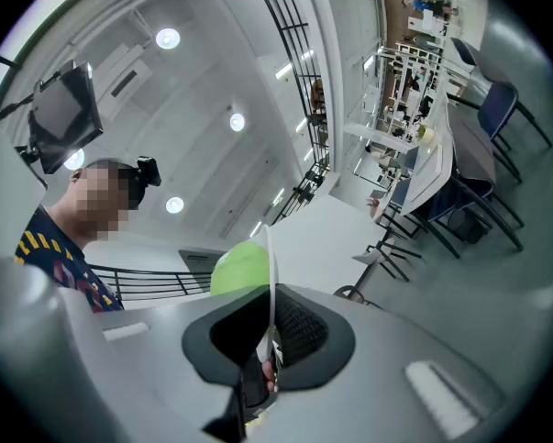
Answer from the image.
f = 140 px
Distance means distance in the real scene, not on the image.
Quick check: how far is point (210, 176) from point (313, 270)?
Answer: 4.67 meters.
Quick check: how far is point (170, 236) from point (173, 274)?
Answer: 2.04 meters.
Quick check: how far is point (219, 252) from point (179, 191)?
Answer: 3.33 meters.
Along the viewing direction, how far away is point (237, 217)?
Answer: 6.87 meters.
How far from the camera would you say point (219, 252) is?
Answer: 6.22 meters.
